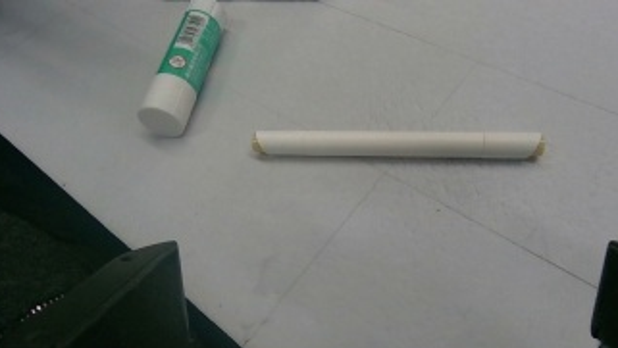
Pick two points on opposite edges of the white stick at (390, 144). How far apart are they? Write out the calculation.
True span ≈ 14.6 cm
Endpoints: (253, 143), (543, 146)
Apparent span = sqrt((543 - 253)^2 + (146 - 143)^2) = 290 px
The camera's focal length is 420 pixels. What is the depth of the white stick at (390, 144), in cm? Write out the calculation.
Depth = focal length * true span / apparent span = 420 * 14.6 / 290 = 21.1 cm
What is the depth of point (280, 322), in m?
0.187
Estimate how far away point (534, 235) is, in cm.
18.8
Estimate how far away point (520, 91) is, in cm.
22.6
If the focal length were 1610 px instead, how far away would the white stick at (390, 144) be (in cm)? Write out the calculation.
Depth = focal length * true span / apparent span = 1610 * 14.6 / 290 = 81.1 cm
